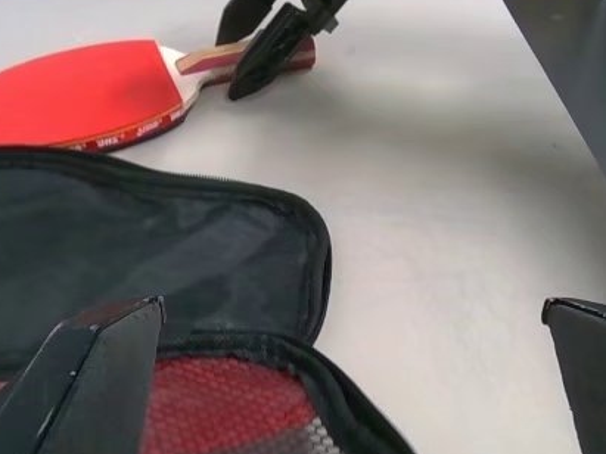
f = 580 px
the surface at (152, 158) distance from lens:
34.8 centimeters
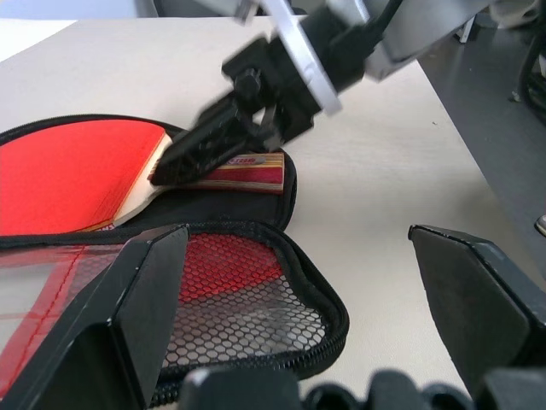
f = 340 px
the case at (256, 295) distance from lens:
17.3 centimeters
